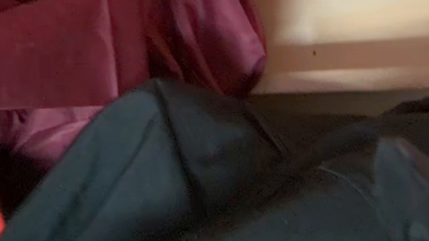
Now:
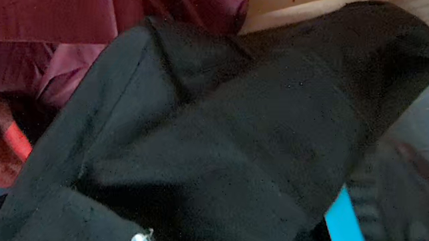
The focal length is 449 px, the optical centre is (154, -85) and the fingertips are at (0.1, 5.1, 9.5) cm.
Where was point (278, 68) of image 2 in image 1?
[327, 201]
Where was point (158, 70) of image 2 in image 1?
[165, 155]
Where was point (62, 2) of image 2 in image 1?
[53, 55]
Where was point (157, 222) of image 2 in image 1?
out of view
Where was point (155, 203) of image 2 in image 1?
out of view
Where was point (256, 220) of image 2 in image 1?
out of view
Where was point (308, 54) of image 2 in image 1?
[365, 185]
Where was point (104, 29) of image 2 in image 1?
[101, 88]
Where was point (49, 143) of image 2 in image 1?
[25, 220]
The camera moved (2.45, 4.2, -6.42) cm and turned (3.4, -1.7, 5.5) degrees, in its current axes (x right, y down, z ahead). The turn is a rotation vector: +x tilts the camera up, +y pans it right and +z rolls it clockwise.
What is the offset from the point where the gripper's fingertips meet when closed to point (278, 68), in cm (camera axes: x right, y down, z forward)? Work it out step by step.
Same point in image 1: (327, 201)
Lens distortion: small
Corrected for the turn = (327, 201) rotated by (-3.4, 1.7, -5.5) degrees = (379, 224)
Shift in y = 224 - 68 = 156 px
Pixels from centre = 224 - (-85) = 309 px
Depth = (focal length · move down - pixels from centre · move ahead) / shift = (449 · 4.2 - 309 · (-6.42)) / 156 = (1885.8 - (-1983.78)) / 156 = 3869.58 / 156 = 24.8 cm
Right of the camera ≈ 6.9 cm
Down from the camera ≈ 7.9 cm
Offset = (right, down, depth) - fingertips = (6.9, 7.9, 24.8) - (0.1, 5.1, 9.5) = (6.8, 2.8, 15.3) cm
Between the fingers? no
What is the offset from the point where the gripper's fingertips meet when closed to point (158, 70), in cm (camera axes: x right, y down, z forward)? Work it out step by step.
Same point in image 1: (165, 155)
Lens distortion: small
Corrected for the turn = (165, 155) rotated by (-3.4, 1.7, -5.5) degrees = (204, 188)
Shift in y = 188 - 70 = 118 px
Pixels from centre = 188 - (-85) = 273 px
Depth = (focal length · move down - pixels from centre · move ahead) / shift = (449 · 4.2 - 273 · (-6.42)) / 118 = (1885.8 - (-1752.66)) / 118 = 3638.46 / 118 = 30.8 cm
Right of the camera ≈ 0.3 cm
Down from the camera ≈ 9.9 cm
Offset = (right, down, depth) - fingertips = (0.3, 9.9, 30.8) - (0.1, 5.1, 9.5) = (0.2, 4.8, 21.3) cm
Between the fingers? no
